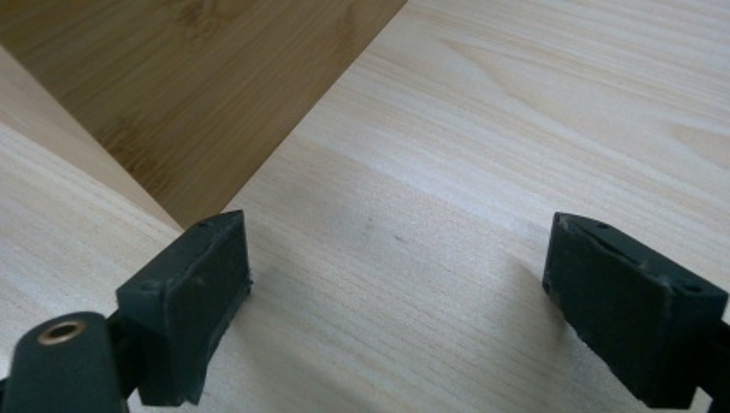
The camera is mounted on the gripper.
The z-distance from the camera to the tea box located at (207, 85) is 8.6 cm.
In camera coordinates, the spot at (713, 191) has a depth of 11.7 cm.
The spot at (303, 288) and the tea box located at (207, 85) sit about 5.6 cm from each other.
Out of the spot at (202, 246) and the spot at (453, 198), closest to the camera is the spot at (202, 246).
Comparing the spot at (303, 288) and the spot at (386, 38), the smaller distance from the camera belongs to the spot at (303, 288).
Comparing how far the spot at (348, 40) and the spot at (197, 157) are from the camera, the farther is the spot at (348, 40).
